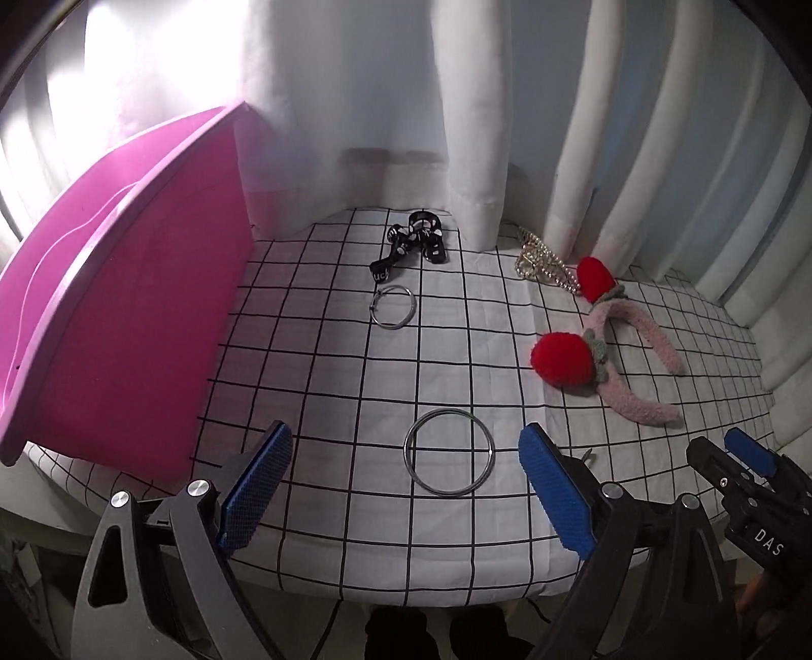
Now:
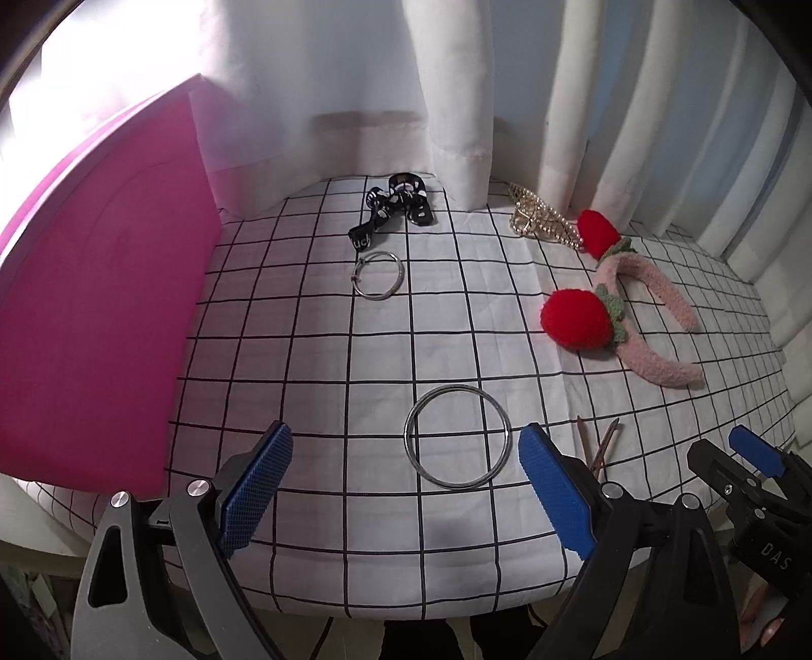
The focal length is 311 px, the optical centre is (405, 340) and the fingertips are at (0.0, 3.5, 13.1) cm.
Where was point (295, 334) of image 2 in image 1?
[317, 352]
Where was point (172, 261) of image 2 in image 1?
[212, 276]
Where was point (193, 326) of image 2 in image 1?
[224, 334]
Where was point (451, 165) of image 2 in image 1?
[466, 210]
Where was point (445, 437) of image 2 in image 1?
[438, 451]
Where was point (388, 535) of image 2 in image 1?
[383, 529]
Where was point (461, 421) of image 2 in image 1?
[452, 439]
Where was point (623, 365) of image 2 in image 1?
[603, 402]
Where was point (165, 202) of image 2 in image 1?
[209, 223]
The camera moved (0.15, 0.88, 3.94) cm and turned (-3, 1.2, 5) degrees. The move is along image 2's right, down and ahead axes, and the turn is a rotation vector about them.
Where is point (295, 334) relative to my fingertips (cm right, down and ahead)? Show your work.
Match in image 1: (317, 352)
Lens distortion: too large to triangulate
Depth by eye ~ 23.3 cm
Right of the camera ~ -8.6 cm
Down from the camera ~ -0.5 cm
From the fingertips = (right, down, depth) - fingertips = (-8.6, -0.5, 23.3) - (0.0, 3.5, 13.1) = (-8.6, -4.0, 10.2) cm
If I closed now, would that point be between the fingertips? no
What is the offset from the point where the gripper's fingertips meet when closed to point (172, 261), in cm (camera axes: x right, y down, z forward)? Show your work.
Match in image 1: (212, 276)
Lens distortion: too large to triangulate
Depth by eye ~ 19.3 cm
Right of the camera ~ -18.8 cm
Down from the camera ~ -6.3 cm
From the fingertips = (right, down, depth) - fingertips = (-18.8, -6.3, 19.3) - (0.0, 3.5, 13.1) = (-18.8, -9.8, 6.2) cm
If I closed now, would that point be between the fingertips? no
